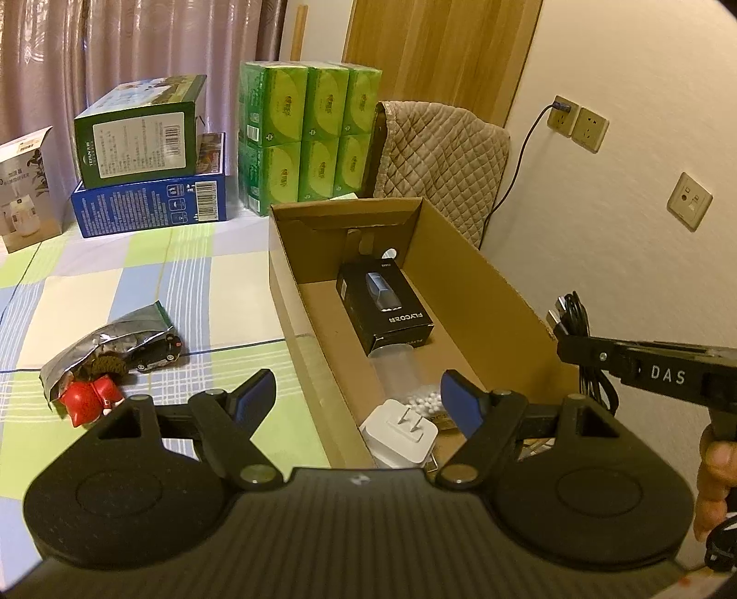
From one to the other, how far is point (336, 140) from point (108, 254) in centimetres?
44.8

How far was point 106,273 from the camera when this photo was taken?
0.420 meters

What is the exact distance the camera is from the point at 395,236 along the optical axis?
0.486 meters

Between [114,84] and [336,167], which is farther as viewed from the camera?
[114,84]

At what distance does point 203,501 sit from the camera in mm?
49

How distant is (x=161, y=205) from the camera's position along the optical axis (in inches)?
19.31

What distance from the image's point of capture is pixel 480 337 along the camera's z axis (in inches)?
15.60

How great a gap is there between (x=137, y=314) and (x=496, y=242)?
943 mm

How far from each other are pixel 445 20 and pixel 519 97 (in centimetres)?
32.5

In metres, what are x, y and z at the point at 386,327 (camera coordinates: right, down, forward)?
(0.030, 0.039, 0.388)

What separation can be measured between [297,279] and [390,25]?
0.573 m

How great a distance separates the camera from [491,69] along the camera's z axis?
70.4cm

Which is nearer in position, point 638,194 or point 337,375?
point 337,375

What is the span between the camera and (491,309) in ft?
1.220

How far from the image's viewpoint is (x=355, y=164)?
66.5 centimetres

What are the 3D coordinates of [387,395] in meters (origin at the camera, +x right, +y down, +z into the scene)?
(0.031, 0.115, 0.373)

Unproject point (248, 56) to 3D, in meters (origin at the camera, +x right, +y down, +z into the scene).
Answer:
(-0.448, -0.952, 1.100)

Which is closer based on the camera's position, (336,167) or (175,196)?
(175,196)

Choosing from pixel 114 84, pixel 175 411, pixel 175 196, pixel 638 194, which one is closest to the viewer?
pixel 175 411

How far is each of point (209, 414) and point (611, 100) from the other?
0.884 metres

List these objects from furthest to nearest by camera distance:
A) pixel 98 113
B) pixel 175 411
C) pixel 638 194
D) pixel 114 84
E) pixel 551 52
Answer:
1. pixel 114 84
2. pixel 551 52
3. pixel 638 194
4. pixel 98 113
5. pixel 175 411

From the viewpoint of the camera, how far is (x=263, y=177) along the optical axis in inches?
21.34

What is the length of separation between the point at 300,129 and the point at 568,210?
649 mm
